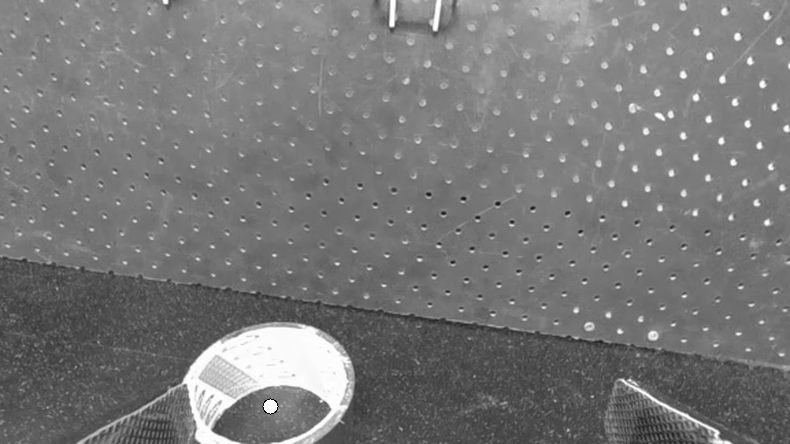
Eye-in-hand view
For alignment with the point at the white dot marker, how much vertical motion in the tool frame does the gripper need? Nudge it 15.2 cm down.
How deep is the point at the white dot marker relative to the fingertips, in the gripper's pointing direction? 13.2 cm.
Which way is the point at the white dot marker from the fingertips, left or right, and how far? Close to 8.8 cm to the left.
